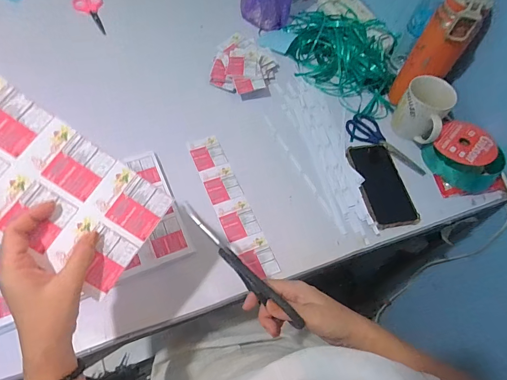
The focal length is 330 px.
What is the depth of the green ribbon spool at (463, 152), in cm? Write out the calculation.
Edges: (443, 123), (498, 177)
True size across the view: about 14.0 cm
Apparent size = sqrt((498 - 443)^2 + (177 - 123)^2) = 77 px
Depth = focal length * true size / apparent size = 330 * 14.0 / 77 = 60.0 cm
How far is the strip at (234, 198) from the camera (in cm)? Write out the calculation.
Edges: (197, 140), (265, 278)
True size across the view: about 26.2 cm
Apparent size = sqrt((265 - 197)^2 + (278 - 140)^2) = 154 px
Depth = focal length * true size / apparent size = 330 * 26.2 / 154 = 56.1 cm
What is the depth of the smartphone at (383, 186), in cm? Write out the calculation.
Edges: (360, 145), (399, 226)
True size across the view: about 15.8 cm
Apparent size = sqrt((399 - 360)^2 + (226 - 145)^2) = 90 px
Depth = focal length * true size / apparent size = 330 * 15.8 / 90 = 57.9 cm
